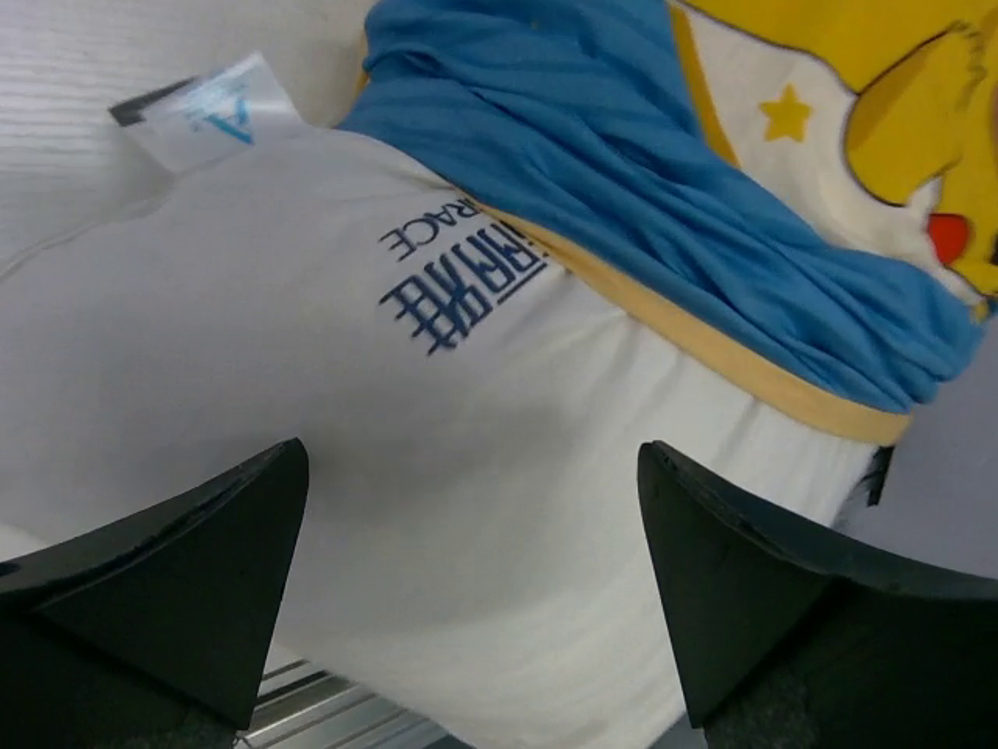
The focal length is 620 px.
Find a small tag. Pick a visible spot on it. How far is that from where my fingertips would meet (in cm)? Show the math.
Where the fingertips would meet: at (475, 451), depth ≈ 14.9 cm
Small tag: at (211, 106), depth ≈ 28.2 cm
Ahead = object depth - fingertip depth = 28.2 - 14.9 = 13.3 cm
Right of the fingertips ≈ -12.8 cm
Down from the fingertips ≈ -14.4 cm
Total distance = sqrt(ahead^2 + right^2 + down^2) = sqrt(13.3^2 + (-12.8)^2 + (-14.4)^2) = 23.4 cm
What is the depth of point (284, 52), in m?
0.292
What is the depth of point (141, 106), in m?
0.266
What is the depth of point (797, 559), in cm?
7.7
